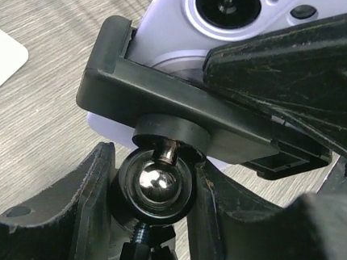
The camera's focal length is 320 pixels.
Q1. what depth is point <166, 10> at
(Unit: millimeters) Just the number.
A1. 84

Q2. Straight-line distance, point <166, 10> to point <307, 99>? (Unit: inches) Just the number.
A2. 1.8

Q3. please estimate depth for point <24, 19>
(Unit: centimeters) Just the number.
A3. 29.9

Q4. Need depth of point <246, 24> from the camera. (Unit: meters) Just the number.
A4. 0.082

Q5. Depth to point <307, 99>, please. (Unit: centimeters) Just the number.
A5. 9.0

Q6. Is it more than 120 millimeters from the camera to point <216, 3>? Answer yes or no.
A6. No

